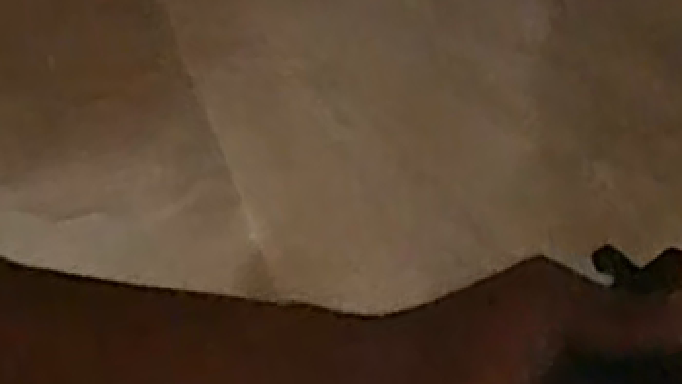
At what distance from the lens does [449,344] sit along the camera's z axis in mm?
426

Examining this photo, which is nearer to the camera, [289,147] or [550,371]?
[550,371]

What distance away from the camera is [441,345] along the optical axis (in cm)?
42.7

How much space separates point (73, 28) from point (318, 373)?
38.6 centimetres

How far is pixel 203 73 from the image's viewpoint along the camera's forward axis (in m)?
0.822

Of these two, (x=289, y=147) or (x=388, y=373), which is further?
(x=289, y=147)

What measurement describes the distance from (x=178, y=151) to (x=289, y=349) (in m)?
0.444

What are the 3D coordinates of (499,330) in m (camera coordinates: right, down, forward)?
(0.055, 0.048, 0.425)

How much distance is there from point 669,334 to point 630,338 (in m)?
0.013

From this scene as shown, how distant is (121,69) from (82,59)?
35 mm

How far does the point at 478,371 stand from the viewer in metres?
0.424

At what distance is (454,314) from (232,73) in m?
0.417

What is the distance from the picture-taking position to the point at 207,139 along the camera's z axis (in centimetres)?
88.2

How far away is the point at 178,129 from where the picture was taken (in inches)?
33.53

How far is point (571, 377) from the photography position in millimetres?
417

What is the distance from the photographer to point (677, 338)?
41.1 cm

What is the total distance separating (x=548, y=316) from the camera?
16.63 inches

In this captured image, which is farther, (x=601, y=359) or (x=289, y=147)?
(x=289, y=147)

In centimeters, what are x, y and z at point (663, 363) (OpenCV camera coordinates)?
(11.0, 5.9, 41.0)

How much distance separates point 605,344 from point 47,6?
16.92 inches

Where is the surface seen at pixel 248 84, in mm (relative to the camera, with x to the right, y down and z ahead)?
(-60, -70, 814)
